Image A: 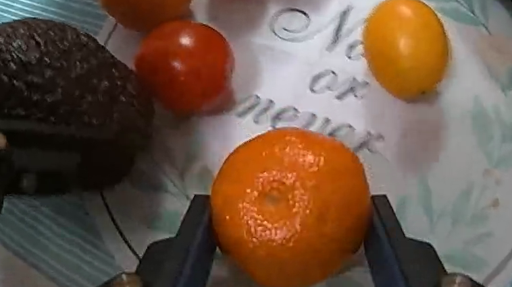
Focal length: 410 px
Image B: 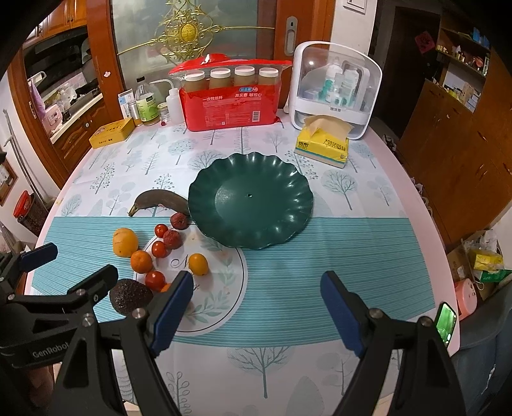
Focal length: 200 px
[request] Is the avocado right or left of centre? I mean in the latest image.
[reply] left
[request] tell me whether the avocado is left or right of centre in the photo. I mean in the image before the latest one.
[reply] left
